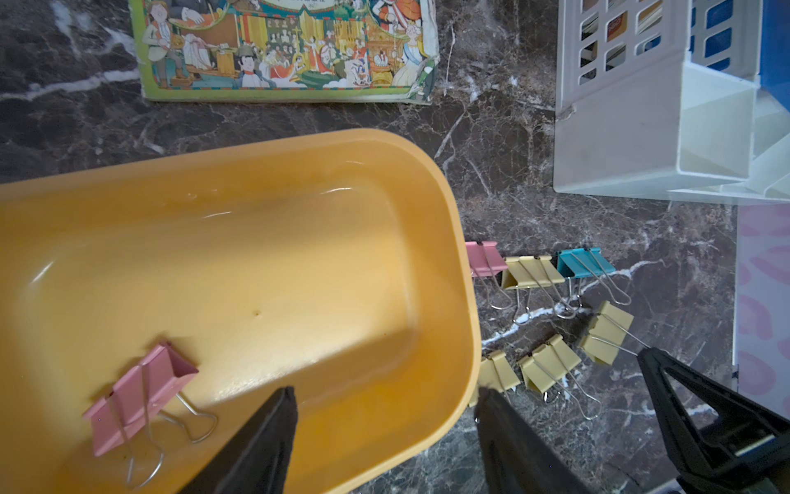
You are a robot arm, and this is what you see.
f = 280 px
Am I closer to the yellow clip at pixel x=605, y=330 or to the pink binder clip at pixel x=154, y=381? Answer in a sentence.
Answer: The pink binder clip sits closer.
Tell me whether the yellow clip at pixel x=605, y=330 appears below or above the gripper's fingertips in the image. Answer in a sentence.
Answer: The yellow clip at pixel x=605, y=330 appears above the gripper's fingertips in the image.
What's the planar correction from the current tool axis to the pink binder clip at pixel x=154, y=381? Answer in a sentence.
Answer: Shift 4.9 inches left and 1.6 inches down.
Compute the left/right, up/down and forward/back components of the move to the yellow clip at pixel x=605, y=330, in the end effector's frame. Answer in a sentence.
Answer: The gripper should go 8.6 inches right, 4.2 inches down and 5.8 inches forward.
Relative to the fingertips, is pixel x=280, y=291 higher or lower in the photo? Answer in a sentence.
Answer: In the photo, pixel x=280, y=291 appears higher than the fingertips.
